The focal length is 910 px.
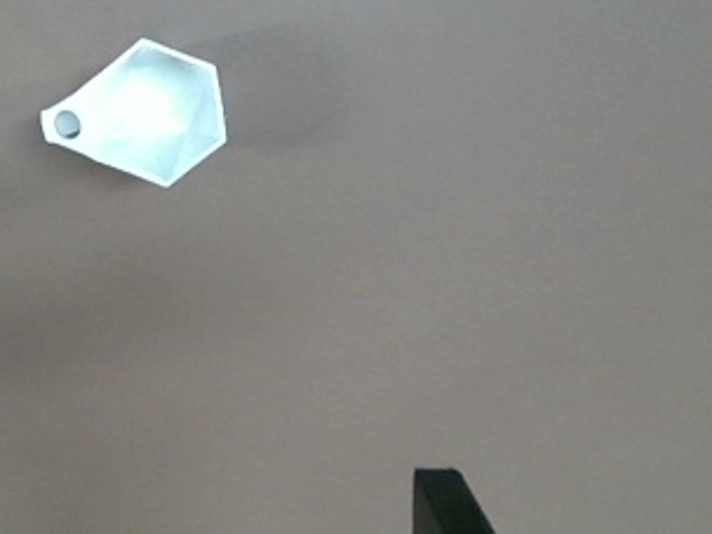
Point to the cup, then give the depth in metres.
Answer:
(144, 114), 0.591 metres

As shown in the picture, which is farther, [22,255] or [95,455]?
[95,455]

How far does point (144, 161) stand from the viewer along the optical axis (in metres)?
0.59

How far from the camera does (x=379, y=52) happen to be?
61.5 centimetres

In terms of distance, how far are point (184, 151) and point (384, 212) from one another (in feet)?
0.48

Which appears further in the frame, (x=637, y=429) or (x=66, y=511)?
(x=637, y=429)

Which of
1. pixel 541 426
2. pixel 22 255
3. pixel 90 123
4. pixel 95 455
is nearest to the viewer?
pixel 90 123

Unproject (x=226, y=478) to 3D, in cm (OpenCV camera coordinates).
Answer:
(-9.7, 15.5, 68.6)

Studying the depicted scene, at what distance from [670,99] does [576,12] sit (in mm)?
91

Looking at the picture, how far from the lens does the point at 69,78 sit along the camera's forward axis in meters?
0.59

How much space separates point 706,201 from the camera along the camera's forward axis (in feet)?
2.23

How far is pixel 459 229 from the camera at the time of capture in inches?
25.94

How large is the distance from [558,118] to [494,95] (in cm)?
4.7

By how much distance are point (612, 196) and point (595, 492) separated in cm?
22.4

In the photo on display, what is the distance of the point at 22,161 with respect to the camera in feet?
1.96

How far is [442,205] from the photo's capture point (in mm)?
652

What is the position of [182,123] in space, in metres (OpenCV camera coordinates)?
(-0.117, -0.096, 0.597)

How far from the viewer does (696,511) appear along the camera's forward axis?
74.9 centimetres
